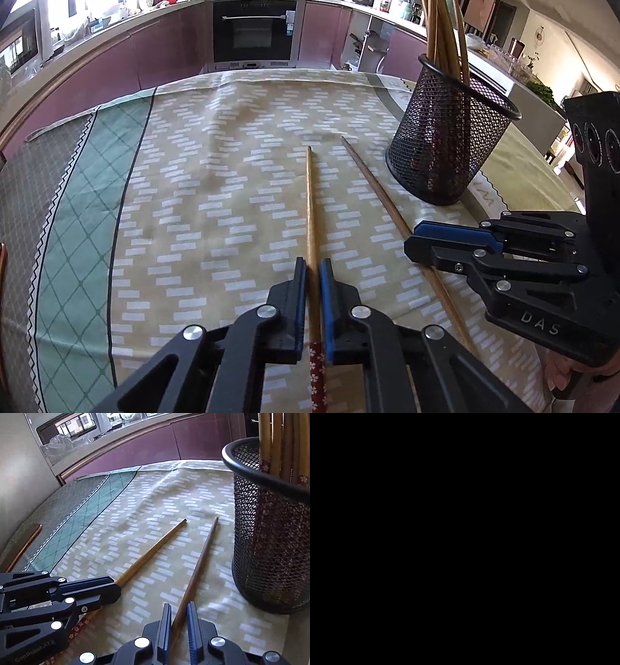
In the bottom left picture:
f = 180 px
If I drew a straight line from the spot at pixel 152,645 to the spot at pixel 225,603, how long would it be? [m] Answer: 0.068 m
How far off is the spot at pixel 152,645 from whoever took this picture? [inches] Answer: 2.9 in
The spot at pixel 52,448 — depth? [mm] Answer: 507 mm
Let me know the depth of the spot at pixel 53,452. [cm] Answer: 51.7 cm
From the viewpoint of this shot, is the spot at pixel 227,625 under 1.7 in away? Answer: No
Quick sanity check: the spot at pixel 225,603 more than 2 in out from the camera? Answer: Yes
